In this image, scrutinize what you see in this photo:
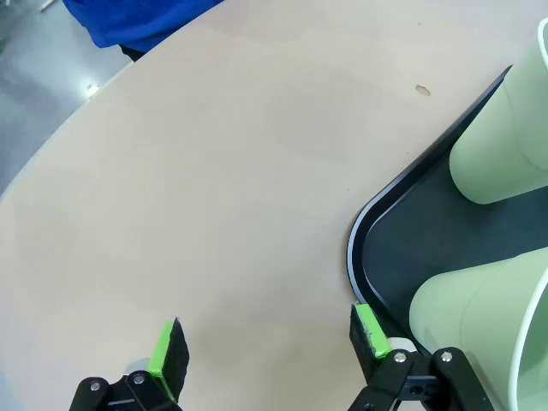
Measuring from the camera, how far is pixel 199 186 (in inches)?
10.28

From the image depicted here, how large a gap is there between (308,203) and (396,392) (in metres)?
0.187

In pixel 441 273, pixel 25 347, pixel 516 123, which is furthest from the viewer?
pixel 25 347

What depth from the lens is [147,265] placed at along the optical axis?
25.1 centimetres

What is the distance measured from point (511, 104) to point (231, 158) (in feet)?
0.712

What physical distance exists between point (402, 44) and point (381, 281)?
239mm

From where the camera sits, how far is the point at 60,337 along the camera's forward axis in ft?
0.803

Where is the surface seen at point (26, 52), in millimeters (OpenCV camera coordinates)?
(-1660, -1080, 1428)

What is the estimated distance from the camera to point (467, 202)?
9.20 inches

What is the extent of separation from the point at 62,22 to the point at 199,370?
2255mm

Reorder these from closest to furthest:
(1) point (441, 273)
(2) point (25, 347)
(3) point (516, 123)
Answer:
(3) point (516, 123) → (1) point (441, 273) → (2) point (25, 347)

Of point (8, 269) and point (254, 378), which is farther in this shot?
point (8, 269)

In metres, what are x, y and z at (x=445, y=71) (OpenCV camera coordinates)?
(0.182, -0.145, 0.263)

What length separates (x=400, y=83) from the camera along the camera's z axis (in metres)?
0.264

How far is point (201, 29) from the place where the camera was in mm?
299

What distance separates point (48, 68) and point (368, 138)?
6.394 ft

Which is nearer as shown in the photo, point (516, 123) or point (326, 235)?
point (516, 123)

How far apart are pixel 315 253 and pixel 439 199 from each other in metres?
0.116

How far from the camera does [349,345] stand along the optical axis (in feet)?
0.734

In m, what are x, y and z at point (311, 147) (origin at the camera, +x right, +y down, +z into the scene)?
(0.035, -0.054, 0.259)

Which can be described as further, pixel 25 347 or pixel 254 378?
pixel 25 347

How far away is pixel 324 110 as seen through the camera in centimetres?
26.5

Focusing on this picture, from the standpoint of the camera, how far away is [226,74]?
28.2 centimetres
